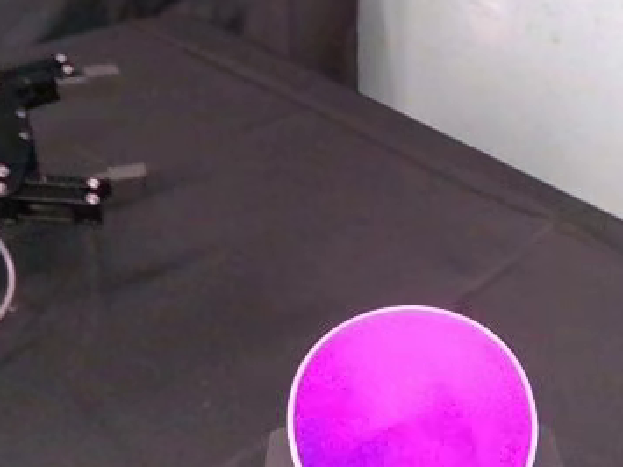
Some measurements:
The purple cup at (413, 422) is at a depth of 19.5 cm.
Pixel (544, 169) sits 85.9 cm from the camera.
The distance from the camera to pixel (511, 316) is 40.5 cm.
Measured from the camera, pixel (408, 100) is 102.2 cm away.
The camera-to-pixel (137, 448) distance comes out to 34.9 cm.
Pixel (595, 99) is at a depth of 75.2 cm.
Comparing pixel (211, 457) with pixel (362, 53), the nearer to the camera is pixel (211, 457).
